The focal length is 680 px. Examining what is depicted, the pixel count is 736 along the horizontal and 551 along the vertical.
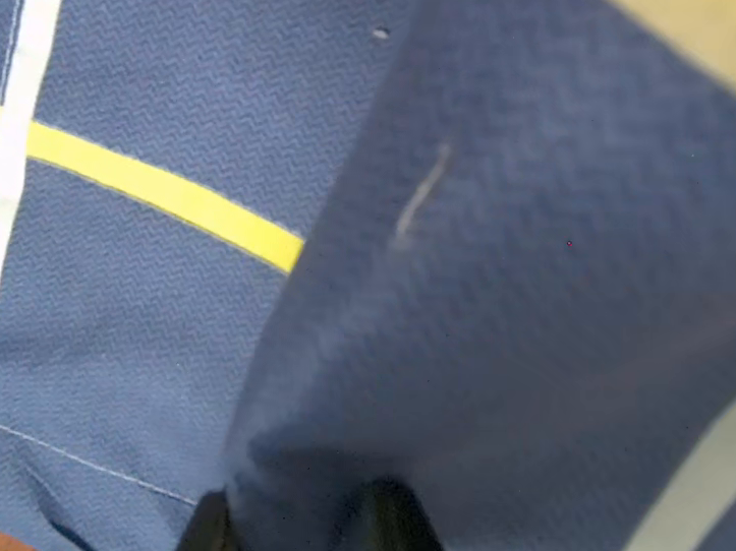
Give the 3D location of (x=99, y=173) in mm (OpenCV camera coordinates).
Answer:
(-61, -22, 150)

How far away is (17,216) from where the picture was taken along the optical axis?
15.8 centimetres

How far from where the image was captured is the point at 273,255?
0.15m

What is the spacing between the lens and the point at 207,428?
17.4 cm

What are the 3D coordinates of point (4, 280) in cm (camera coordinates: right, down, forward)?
(-9.0, 0.1, 16.6)

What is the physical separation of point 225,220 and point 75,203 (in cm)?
3.7

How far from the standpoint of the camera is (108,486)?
0.617ft

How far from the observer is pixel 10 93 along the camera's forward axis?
14.6 centimetres

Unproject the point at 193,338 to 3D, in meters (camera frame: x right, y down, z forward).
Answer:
(-0.041, 0.013, 0.163)

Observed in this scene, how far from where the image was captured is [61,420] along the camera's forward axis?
0.18 m

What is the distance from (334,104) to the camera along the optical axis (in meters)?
0.14

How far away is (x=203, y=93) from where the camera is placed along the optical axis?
138mm

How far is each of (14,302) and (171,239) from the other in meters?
0.05

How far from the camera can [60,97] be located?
0.14 meters
